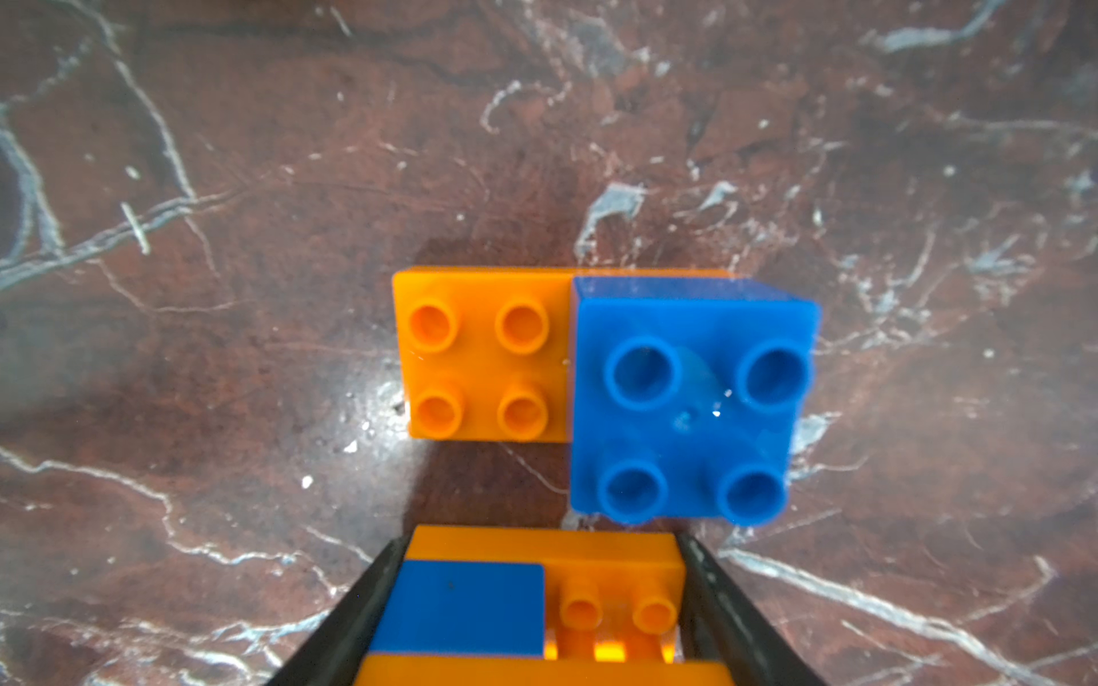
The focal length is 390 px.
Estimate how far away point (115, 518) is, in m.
0.098
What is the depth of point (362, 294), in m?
0.081
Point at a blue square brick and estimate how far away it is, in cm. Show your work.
Position in the image: (692, 353)
Edges: (570, 398), (801, 403)
Size in the image = sqrt((801 - 570)**2 + (403 - 398)**2) = 231 px
Actual size ~ 2.9 cm
Depth = focal length * actual size / size in the image = 390 * 2.9 / 231 = 4.9 cm
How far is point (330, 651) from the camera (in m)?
0.062
